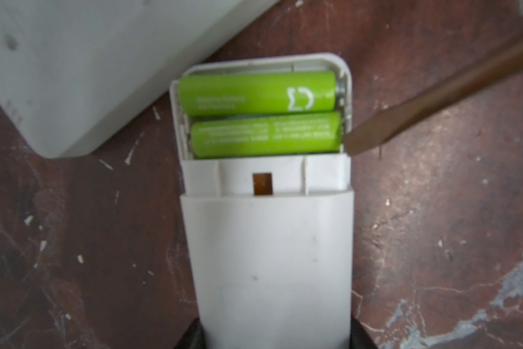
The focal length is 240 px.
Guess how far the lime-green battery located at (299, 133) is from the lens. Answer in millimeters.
66 mm.
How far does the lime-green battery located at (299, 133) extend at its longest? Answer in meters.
0.043 m.
